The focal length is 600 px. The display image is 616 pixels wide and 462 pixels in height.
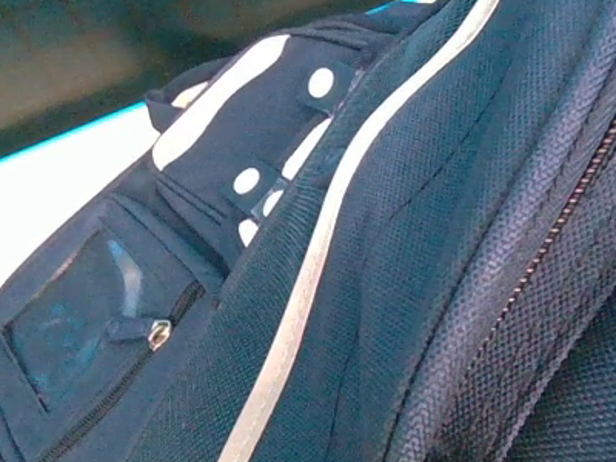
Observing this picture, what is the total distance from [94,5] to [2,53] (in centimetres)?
7.2

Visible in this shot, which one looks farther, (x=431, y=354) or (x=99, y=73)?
(x=99, y=73)

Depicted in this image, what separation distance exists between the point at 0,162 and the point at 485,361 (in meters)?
0.49

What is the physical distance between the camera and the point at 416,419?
0.250ft

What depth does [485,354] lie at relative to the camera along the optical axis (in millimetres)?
82

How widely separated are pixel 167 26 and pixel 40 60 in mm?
94

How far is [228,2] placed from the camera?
0.49 meters

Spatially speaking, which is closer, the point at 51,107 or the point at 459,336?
the point at 459,336

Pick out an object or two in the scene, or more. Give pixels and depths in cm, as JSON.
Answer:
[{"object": "backpack", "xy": [501, 224], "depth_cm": 7.9}]

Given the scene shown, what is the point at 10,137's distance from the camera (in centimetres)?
50.4

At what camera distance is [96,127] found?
495 millimetres

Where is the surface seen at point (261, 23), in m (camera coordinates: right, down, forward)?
(-0.037, -0.169, 0.516)

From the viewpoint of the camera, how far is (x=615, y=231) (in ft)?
0.27

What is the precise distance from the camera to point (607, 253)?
82 mm

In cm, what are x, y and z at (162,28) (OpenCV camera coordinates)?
(-10.9, -15.4, 48.8)

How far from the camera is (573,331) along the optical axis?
0.265 ft

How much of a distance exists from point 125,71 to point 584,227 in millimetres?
472
